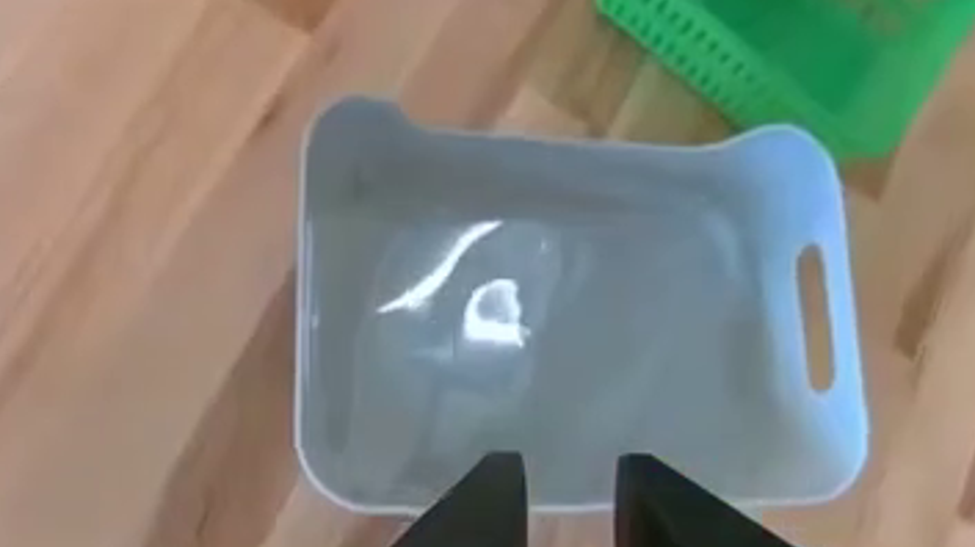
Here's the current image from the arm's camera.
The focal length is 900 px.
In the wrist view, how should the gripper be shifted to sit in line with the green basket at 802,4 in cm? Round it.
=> 14 centimetres to the right and 6 centimetres up
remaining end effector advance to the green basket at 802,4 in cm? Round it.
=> 38 centimetres
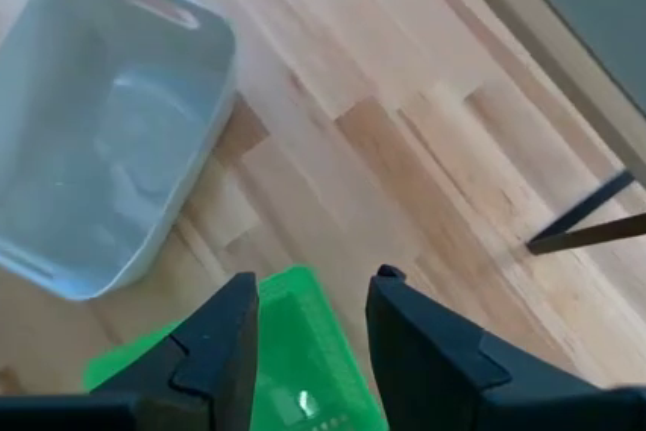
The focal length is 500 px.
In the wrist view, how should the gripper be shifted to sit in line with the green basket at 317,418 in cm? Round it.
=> 2 centimetres to the right and 20 centimetres down
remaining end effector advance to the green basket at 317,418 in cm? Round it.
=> 17 centimetres
